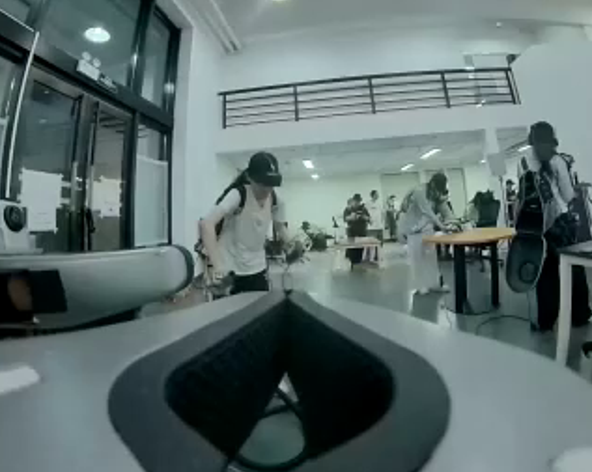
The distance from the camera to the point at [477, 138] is 4.98 m.
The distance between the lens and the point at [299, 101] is 5.09 m.
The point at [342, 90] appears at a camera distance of 4.95 m.
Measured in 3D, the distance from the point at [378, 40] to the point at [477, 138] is 3.01 m.
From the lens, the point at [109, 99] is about 2.71 m away.
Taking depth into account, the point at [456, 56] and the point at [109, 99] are 6.55 m apart.
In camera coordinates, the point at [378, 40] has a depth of 4.89 m.
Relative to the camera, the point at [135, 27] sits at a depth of 3.01 m.
